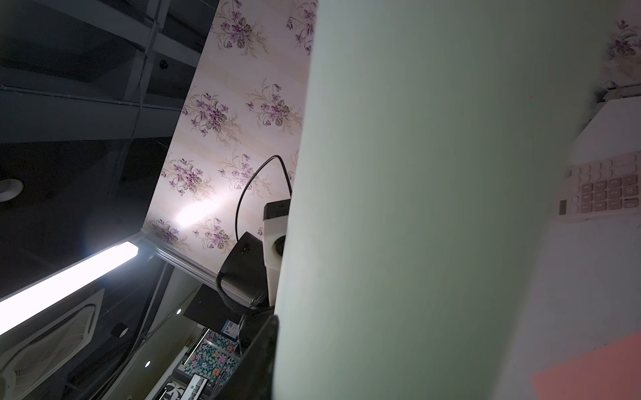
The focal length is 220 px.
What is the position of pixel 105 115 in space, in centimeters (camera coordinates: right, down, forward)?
(-190.4, -67.9, 197.0)

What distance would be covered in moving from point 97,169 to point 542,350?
135.74 inches

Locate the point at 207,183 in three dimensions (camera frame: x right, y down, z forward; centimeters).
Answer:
(-37.8, -4.7, 73.9)

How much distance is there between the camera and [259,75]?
64.4cm

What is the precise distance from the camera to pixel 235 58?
0.64 metres

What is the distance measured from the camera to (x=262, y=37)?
2.025 ft

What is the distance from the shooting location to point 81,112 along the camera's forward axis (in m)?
1.78

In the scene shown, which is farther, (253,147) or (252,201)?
(252,201)

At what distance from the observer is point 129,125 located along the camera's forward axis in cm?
222.9

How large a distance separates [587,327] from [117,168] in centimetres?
348.8

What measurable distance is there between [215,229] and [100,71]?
2.37 meters

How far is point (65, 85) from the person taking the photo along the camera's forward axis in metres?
1.79

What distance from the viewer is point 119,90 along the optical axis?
2066mm

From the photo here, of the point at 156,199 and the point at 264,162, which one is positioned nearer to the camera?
the point at 264,162

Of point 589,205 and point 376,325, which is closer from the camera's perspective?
point 376,325

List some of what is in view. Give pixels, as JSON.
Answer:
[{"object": "paper", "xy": [433, 173]}, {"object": "calculator", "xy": [603, 190]}]

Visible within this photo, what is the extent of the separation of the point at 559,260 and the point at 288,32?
781 mm

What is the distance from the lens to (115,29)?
171.8 centimetres
